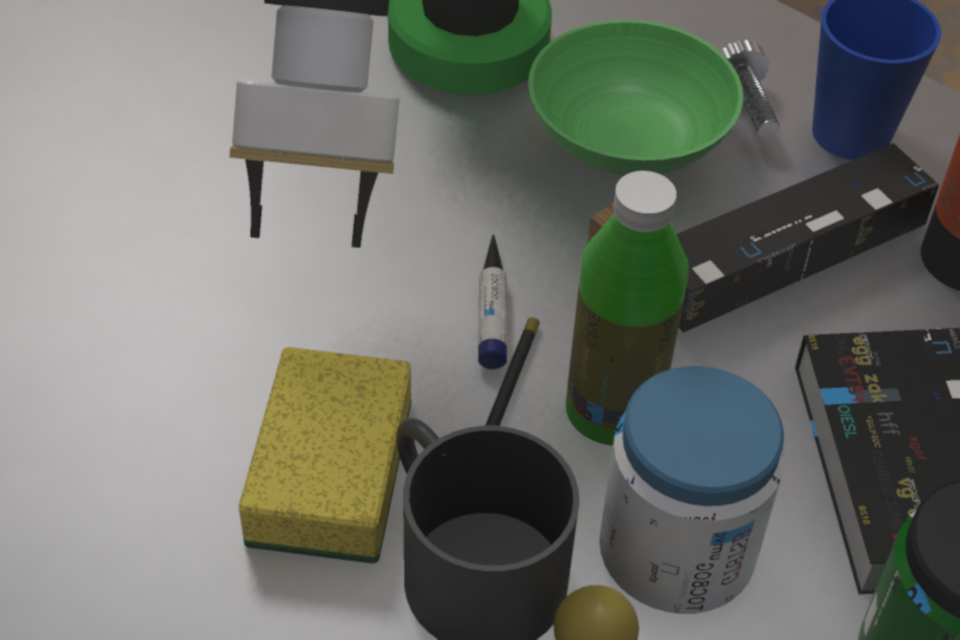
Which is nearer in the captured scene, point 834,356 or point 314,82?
point 314,82

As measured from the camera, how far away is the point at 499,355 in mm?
918

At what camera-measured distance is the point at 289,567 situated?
83.5 cm

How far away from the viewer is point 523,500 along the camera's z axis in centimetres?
83.9

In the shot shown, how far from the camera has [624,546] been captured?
2.624 ft

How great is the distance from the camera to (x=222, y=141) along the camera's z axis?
1.052m

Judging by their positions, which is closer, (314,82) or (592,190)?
(314,82)

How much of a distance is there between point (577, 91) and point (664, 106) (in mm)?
61

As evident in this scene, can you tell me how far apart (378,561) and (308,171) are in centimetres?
30.4

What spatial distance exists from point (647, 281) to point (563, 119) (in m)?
0.287

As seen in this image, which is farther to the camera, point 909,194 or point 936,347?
point 909,194

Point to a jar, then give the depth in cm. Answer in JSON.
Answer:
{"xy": [691, 489], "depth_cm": 74.2}

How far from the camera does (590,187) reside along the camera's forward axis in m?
1.033

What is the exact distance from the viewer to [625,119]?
3.518ft

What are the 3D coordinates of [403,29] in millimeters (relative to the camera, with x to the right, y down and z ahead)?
(-52, -198, 1080)

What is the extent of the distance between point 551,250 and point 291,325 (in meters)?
0.171

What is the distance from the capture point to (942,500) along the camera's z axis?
74.2 cm

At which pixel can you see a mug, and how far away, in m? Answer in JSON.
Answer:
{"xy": [486, 523], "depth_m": 0.853}

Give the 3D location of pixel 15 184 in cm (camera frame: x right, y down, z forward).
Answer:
(-29.9, -8.7, 101.9)
